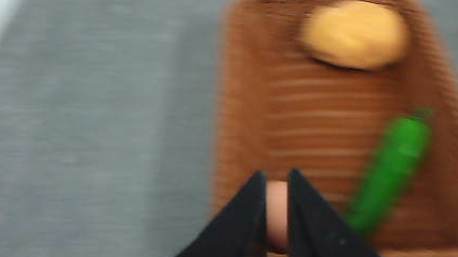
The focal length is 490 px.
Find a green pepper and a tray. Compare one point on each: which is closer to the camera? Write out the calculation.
Green pepper: pixel (399, 152), depth ≈ 37.7 cm
Tray: pixel (294, 110), depth ≈ 45.4 cm
Comparison: 37.7 < 45.4
Closer: green pepper
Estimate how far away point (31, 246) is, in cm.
37.1
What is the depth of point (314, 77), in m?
0.49
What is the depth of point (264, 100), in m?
0.46
